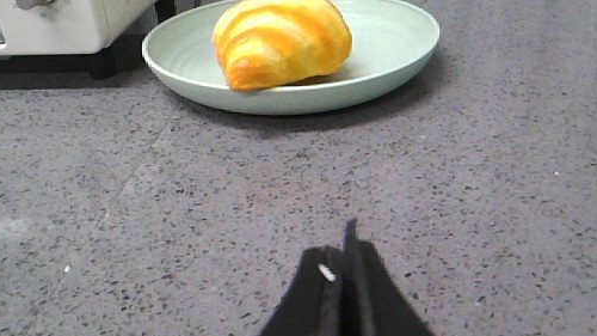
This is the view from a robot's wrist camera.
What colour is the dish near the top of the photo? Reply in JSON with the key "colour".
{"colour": "pale green"}
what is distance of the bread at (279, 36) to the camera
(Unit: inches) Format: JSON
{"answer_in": 12.4}
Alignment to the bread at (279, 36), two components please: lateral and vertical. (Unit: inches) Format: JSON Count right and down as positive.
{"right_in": -1.2, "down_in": -0.3}
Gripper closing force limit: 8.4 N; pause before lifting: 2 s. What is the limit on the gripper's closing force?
8.4 N
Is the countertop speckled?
Yes, it is.
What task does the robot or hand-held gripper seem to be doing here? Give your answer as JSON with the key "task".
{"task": "reaching towards a dish with a bread-like item on it, perhaps to pick the item up"}
